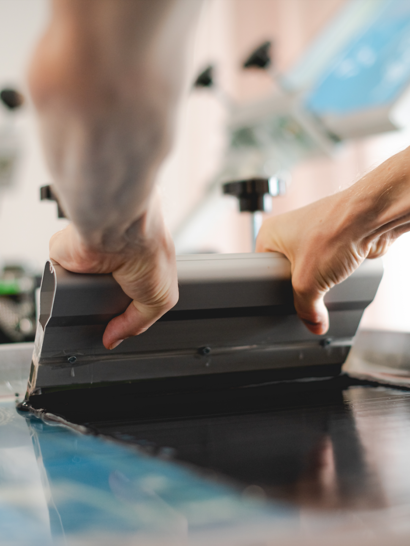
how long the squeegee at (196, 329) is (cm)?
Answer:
Around 34.0 centimetres long.
